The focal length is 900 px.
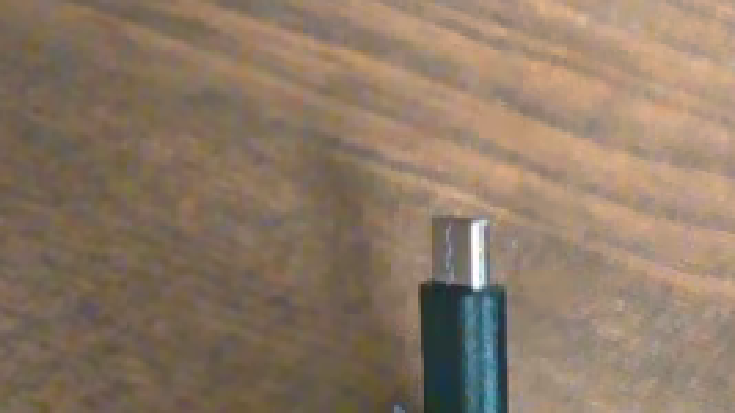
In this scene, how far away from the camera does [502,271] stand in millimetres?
115

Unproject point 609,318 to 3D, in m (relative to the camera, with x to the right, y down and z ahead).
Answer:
(0.033, 0.015, 0.117)

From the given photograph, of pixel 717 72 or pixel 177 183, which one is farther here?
pixel 717 72

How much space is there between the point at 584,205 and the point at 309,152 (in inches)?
1.50

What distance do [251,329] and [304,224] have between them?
14mm

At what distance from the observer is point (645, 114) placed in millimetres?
125

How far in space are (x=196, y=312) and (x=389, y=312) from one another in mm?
23

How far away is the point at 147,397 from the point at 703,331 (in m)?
0.073

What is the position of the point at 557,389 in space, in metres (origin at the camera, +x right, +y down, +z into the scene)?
(0.025, 0.024, 0.113)

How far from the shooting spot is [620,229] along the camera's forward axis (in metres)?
0.120

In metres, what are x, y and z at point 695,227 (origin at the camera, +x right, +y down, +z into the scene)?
(0.047, 0.003, 0.124)

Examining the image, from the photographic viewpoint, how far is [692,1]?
132 millimetres

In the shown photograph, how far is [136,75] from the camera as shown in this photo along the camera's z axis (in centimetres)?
10.9

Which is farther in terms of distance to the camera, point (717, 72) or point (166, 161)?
point (717, 72)

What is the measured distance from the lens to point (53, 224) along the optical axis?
0.103 m

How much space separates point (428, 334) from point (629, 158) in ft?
0.151

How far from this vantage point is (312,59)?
0.376ft

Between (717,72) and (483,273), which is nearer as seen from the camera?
(483,273)

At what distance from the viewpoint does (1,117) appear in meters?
0.104

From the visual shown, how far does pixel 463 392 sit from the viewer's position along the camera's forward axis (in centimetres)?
9.2

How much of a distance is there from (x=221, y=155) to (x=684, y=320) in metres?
0.066
